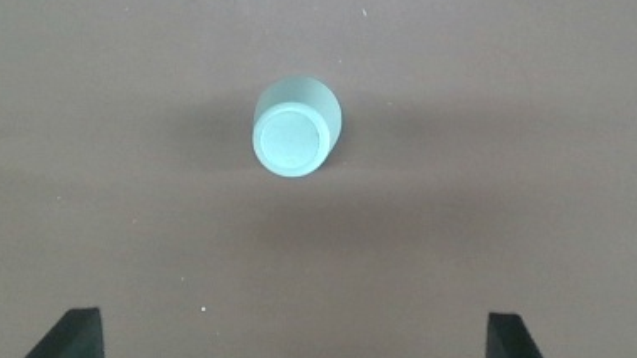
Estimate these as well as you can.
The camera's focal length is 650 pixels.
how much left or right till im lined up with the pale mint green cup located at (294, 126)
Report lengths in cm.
Left 2.3cm

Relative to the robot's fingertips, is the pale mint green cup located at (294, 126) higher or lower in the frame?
Higher

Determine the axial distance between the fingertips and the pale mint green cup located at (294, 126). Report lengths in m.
Around 0.307m

